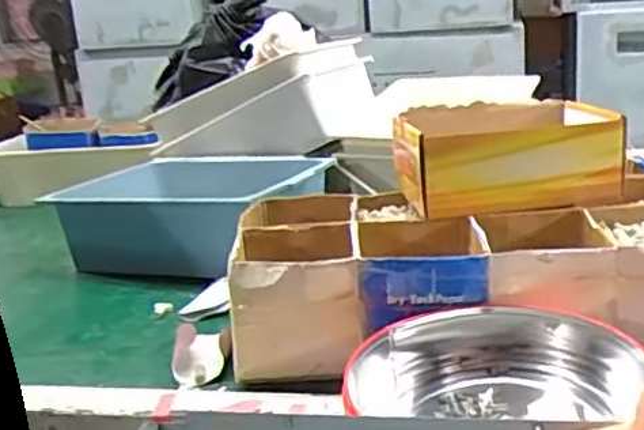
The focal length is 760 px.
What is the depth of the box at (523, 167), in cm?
90.0
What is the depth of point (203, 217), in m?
1.104
